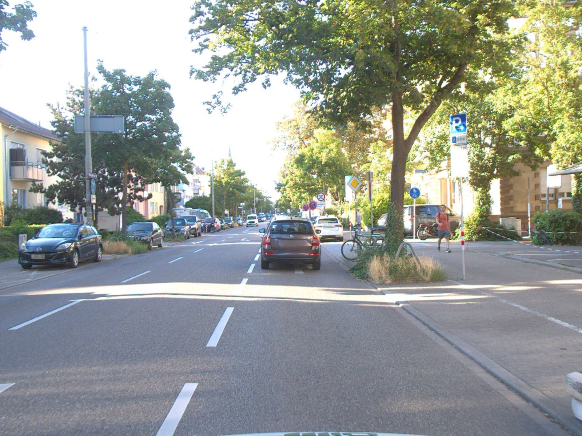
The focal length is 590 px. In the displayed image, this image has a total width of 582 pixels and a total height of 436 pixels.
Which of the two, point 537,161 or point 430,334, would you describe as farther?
point 537,161

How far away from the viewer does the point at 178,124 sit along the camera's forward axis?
29162mm

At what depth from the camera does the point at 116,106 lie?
27.3 meters

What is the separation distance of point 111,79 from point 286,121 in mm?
36506

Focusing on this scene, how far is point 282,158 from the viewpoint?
6581 centimetres

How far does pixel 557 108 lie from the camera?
2382cm

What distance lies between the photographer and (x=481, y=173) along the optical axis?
103 feet

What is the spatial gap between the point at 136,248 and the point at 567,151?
19.1 m

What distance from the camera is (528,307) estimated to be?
923cm

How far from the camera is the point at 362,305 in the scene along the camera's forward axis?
33.5 feet

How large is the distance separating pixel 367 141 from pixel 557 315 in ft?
172

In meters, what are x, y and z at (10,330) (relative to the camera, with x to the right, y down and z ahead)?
(-3.93, 1.50, 8.30)

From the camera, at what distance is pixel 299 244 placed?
52.3ft

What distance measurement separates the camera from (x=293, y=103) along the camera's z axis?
211ft

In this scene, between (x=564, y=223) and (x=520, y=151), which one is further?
(x=520, y=151)

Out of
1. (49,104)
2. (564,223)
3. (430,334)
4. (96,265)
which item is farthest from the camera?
(49,104)

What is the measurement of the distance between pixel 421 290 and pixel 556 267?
4960 millimetres

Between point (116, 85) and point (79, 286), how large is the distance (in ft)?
52.4

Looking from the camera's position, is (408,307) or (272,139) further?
(272,139)

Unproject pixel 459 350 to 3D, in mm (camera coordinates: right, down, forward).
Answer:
(1973, 1470, 6836)

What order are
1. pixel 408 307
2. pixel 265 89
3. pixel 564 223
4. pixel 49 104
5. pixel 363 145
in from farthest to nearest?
pixel 363 145, pixel 49 104, pixel 564 223, pixel 265 89, pixel 408 307

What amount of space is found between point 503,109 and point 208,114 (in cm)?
1511

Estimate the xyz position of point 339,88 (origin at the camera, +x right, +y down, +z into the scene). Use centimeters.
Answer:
(122, -307, 1460)
